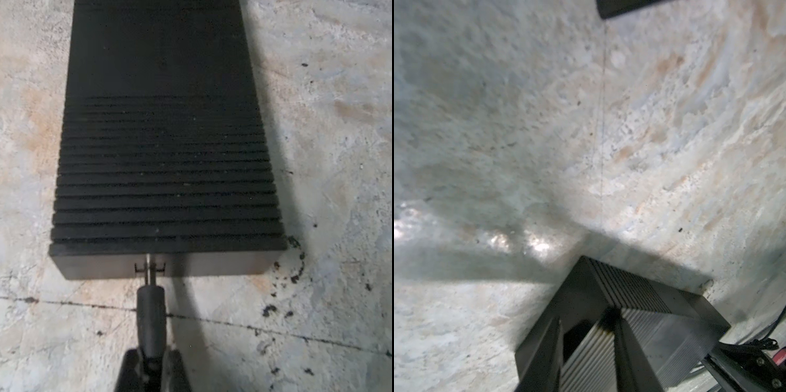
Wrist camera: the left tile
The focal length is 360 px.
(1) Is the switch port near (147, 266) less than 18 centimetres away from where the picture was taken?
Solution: Yes.
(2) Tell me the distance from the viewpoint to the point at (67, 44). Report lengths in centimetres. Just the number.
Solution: 15.4
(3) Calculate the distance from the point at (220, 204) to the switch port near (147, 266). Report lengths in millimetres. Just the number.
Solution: 27
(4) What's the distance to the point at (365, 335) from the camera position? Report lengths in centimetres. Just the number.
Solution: 12.5
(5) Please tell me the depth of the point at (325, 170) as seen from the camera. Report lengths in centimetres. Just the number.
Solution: 14.6
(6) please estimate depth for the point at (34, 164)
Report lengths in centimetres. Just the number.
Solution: 13.1
